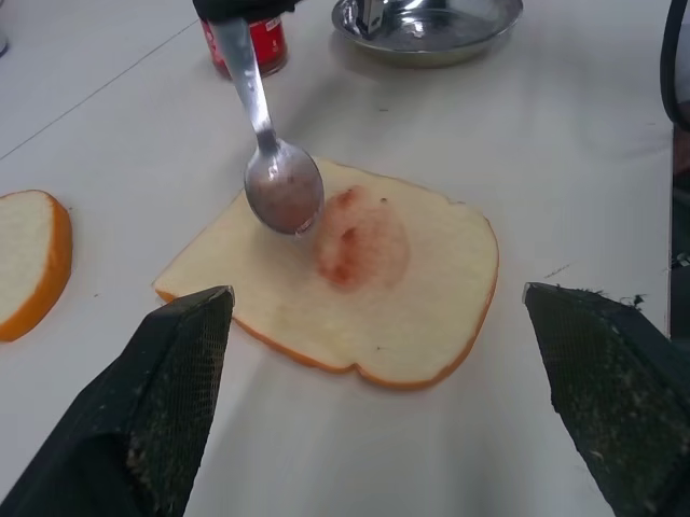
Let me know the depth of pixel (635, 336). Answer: Approx. 2.7 in.
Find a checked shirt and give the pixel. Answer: The camera can't see the checked shirt from here.
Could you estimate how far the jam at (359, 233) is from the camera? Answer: Approx. 7.9 in.
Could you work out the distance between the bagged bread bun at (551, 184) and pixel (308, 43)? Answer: This photo doesn't show any bagged bread bun.
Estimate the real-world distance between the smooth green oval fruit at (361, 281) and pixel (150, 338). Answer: I can't answer that: there isn't a smooth green oval fruit in the photo.
